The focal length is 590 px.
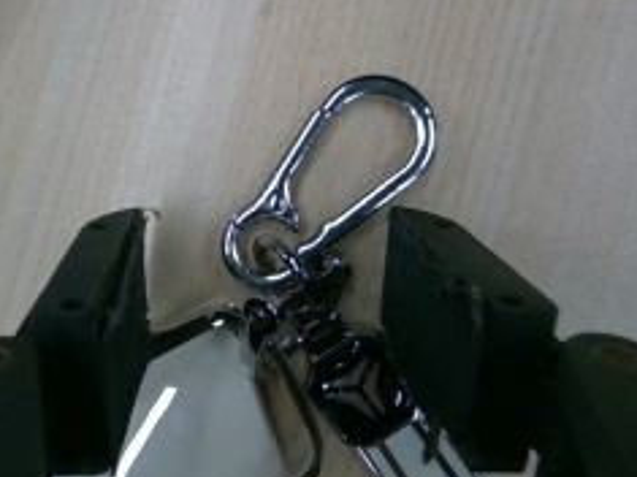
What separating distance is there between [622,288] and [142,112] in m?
0.093

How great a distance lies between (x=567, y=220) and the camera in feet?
0.373

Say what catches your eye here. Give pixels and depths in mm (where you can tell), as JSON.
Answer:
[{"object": "keychain", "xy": [326, 294], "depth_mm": 109}, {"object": "clear tag", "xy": [204, 426]}]

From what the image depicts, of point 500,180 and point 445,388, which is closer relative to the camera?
point 445,388

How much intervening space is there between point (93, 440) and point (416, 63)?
0.273ft

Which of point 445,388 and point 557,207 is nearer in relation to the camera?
point 445,388

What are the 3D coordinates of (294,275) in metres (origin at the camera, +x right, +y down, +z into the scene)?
(-0.005, 0.007, 0.109)

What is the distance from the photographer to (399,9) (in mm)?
109

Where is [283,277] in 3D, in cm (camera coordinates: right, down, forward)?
(-0.7, 0.7, 10.9)

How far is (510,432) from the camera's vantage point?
0.076 meters

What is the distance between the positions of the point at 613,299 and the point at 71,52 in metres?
0.111

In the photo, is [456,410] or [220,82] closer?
[456,410]

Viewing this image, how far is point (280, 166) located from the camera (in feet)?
0.358

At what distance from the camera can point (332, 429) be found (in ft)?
0.372

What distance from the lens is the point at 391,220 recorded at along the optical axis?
9.8cm

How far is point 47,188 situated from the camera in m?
0.109

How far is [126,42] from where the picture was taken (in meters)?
0.108

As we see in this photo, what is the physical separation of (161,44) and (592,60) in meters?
0.078
